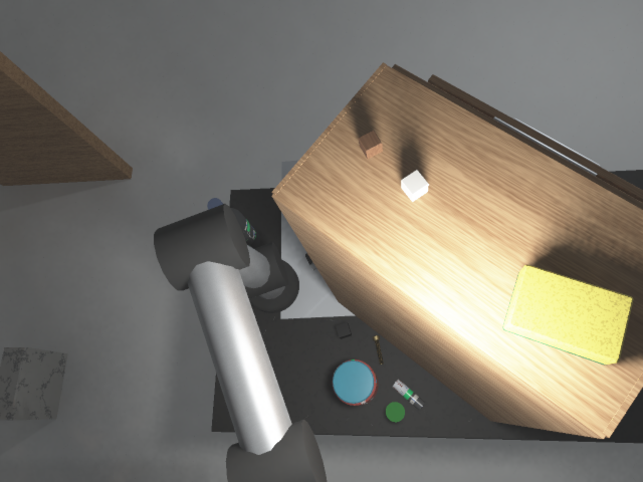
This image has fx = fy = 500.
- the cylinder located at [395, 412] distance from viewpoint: 99.4 cm
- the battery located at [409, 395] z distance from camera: 102.4 cm
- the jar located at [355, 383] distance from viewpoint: 96.3 cm
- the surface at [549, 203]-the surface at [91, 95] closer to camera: the surface at [549, 203]
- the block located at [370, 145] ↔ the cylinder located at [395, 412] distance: 64.2 cm
